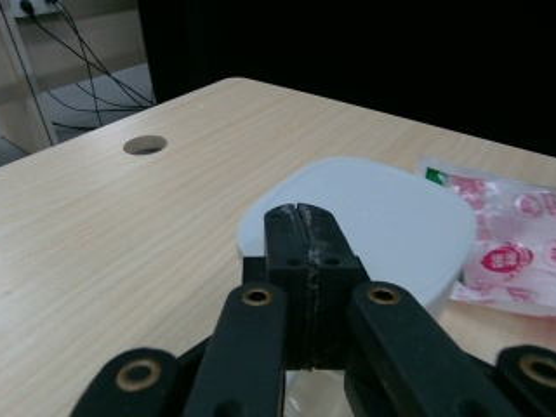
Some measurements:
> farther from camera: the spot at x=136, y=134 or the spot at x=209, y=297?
spot at x=136, y=134
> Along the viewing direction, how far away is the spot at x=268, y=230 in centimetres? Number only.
10.1
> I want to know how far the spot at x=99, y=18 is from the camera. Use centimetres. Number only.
136.9
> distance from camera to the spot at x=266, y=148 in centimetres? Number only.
42.2
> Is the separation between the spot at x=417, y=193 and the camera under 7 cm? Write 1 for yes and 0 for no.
0
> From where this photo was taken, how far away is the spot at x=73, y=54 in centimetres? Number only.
136.3
